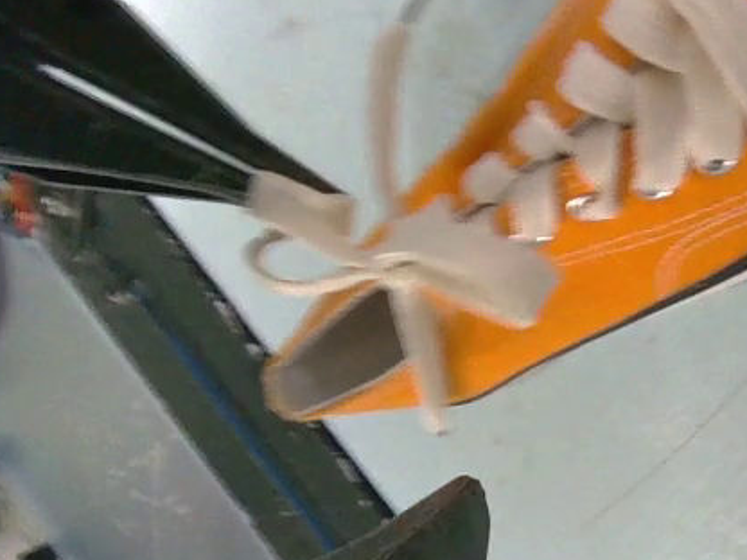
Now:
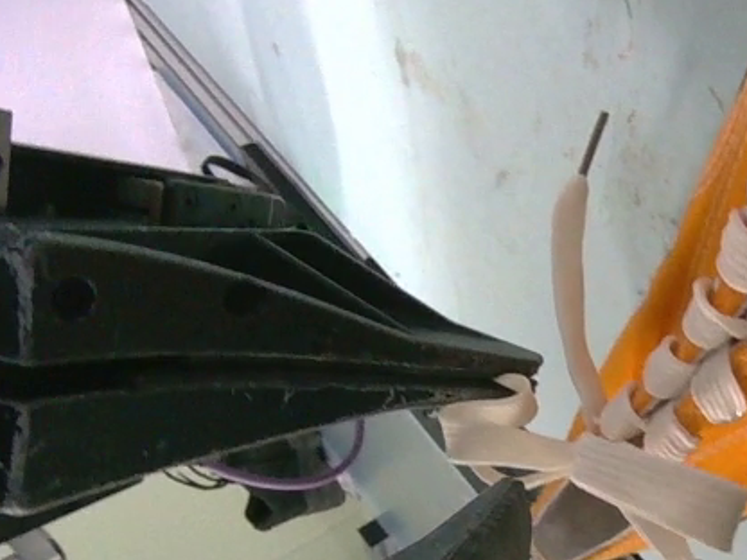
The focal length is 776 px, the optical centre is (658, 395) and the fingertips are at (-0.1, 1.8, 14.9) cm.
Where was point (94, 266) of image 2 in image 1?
out of view
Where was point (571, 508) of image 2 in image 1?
[333, 349]
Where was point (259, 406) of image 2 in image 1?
[64, 121]
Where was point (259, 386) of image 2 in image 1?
[69, 100]
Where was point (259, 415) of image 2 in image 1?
[62, 131]
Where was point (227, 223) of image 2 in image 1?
out of view
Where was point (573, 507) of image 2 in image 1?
[337, 345]
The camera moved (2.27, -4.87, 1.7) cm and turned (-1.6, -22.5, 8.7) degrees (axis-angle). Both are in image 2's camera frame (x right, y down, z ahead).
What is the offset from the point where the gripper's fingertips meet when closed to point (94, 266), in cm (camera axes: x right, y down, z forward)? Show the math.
Match in image 1: out of view, so can't triangulate
Depth ≈ 13.3 cm
Right of the camera ≈ -9.8 cm
Down from the camera ≈ -2.3 cm
Offset = (right, down, depth) - fingertips = (-9.8, -2.3, 13.3) - (-0.1, 1.8, 14.9) = (-9.7, -4.1, -1.6) cm
Between the fingers? no
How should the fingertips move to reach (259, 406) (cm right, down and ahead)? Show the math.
Match in image 1: (64, 121)
Lens distortion: small
Without the rotation = (64, 121) rotated by (1.6, 22.5, -8.7) degrees = (420, 206)
Shift in y = 206 - 406 = -200 px
Pixels from centre = 206 - 395 = -189 px
Depth = (focal length · move down - pixels from centre · move ahead) / shift = (776 · (-4.87) - (-189) · 1.7) / (-200) = (-3779.12 - (-321.3)) / (-200) = -3457.82 / (-200) = 17.3 cm
Right of the camera = (x - centre x) · depth / focal length = (259 - 658) · 17.3 / 776 = -8.9 cm
Down from the camera = (y - centre y) · depth / focal length = (406 - 395) · 17.3 / 776 = 0.2 cm
Offset = (right, down, depth) - fingertips = (-8.9, 0.2, 17.3) - (-0.1, 1.8, 14.9) = (-8.8, -1.6, 2.4) cm
Between the fingers? no
